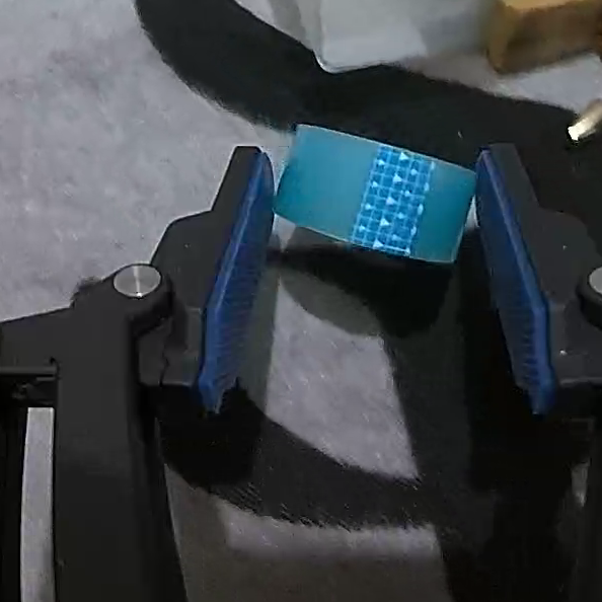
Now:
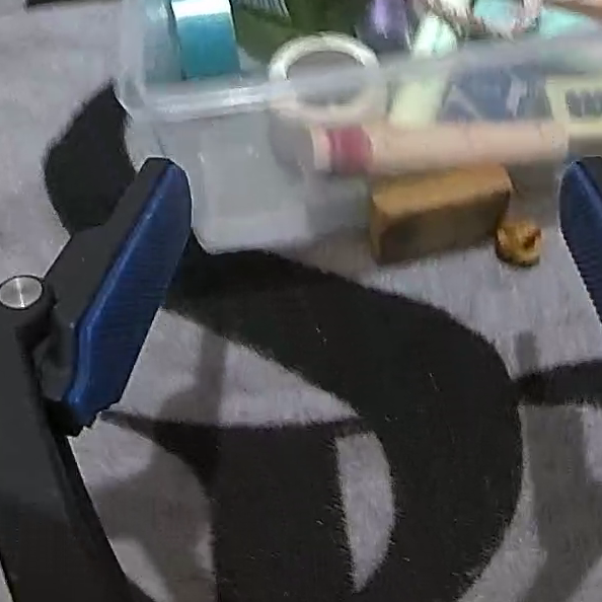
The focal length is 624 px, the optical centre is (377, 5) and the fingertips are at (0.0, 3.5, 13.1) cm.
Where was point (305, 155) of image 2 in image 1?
out of view
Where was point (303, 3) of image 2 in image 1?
out of view
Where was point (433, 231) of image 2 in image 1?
[547, 41]
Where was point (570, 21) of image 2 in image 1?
out of view
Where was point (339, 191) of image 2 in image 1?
[451, 7]
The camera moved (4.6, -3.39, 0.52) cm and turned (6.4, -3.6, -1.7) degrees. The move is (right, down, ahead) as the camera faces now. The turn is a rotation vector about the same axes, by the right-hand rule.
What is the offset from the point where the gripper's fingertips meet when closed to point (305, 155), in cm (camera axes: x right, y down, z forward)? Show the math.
Same point in image 1: out of view, so can't triangulate
Depth by eye ≈ 14.6 cm
Right of the camera = (x - centre x) * depth / focal length = (305 - 377) * 14.6 / 624 = -1.7 cm
Down from the camera = (y - centre y) * depth / focal length = (155 - 5) * 14.6 / 624 = 3.5 cm
Offset = (right, down, depth) - fingertips = (-1.7, 3.5, 14.6) - (0.0, 3.5, 13.1) = (-1.7, 0.0, 1.5) cm
If I closed now, would that point be between the fingertips? maybe
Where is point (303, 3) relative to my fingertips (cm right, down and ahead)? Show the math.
Same point in image 1: out of view, so can't triangulate
Depth by eye ≈ 20.3 cm
Right of the camera = (x - centre x) * depth / focal length = (303 - 377) * 20.3 / 624 = -2.4 cm
Down from the camera = (y - centre y) * depth / focal length = (3 - 5) * 20.3 / 624 = -0.1 cm
Offset = (right, down, depth) - fingertips = (-2.4, -0.1, 20.3) - (0.0, 3.5, 13.1) = (-2.4, -3.6, 7.2) cm
If I closed now, would that point be between the fingertips? no
